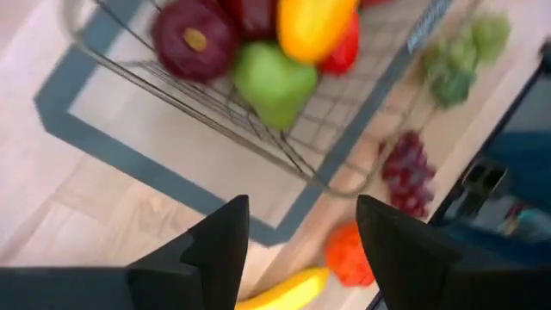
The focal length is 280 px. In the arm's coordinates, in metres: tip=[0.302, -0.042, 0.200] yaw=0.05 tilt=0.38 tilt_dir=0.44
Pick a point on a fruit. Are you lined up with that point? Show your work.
Fruit: at (274, 81)
Where the gripper would land: (221, 139)
Offset right in the picture ≈ 0.036 m
Offset up in the picture ≈ 0.056 m
Picture right, in the arm's axes = (cos(yaw), sin(yaw)) = (cos(0.05), sin(0.05)) = (0.999, 0.050)
Picture up, in the arm's axes = (-sin(yaw), cos(yaw)) = (-0.050, 0.999)
Move = offset right × picture right + offset up × picture up = 0.036 × (0.999, 0.050) + 0.056 × (-0.050, 0.999) = (0.033, 0.058) m
Target = tip + move = (0.302, -0.042) + (0.033, 0.058) = (0.335, 0.016) m
Length of the move = √(0.033² + 0.058²) = 0.067 m
Lined up (within 0.02 m)? 0.067 ≥ 0.02, so no
